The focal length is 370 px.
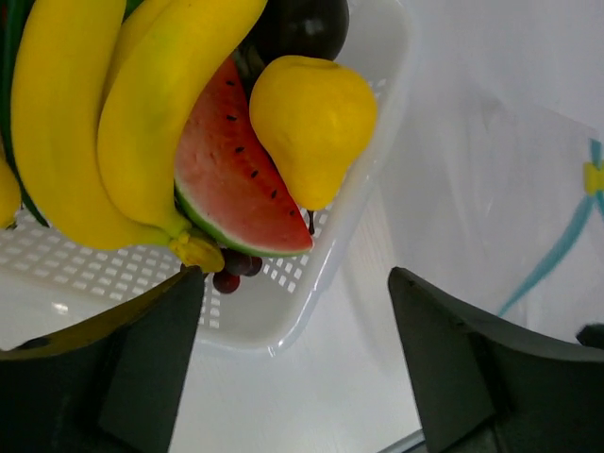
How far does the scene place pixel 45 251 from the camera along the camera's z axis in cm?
22.6

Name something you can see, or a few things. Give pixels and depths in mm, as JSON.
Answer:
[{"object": "yellow pear", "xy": [311, 123], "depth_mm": 197}, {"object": "dark plum", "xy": [302, 24], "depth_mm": 222}, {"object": "watermelon slice", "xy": [236, 184], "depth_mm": 225}]

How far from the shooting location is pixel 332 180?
22.5 cm

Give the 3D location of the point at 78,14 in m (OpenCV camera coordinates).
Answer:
(-0.101, -0.097, 0.163)

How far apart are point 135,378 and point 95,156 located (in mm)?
133

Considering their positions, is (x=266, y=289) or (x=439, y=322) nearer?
(x=439, y=322)

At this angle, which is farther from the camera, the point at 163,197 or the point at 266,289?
the point at 266,289

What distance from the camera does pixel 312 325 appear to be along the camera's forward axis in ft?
1.178

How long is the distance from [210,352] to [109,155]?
129 millimetres

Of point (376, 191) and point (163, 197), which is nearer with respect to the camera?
point (163, 197)

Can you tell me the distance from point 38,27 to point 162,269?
0.528 feet

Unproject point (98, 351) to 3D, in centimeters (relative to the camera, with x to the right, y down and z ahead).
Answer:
(-4.1, 2.5, 7.4)

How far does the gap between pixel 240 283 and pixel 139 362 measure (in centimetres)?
20.0

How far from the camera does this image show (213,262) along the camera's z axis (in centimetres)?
25.0

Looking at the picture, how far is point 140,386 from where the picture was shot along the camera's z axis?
9.2cm

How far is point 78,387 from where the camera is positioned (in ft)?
0.219

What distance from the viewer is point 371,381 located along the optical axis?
0.387 metres

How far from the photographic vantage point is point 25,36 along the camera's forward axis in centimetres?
16.2
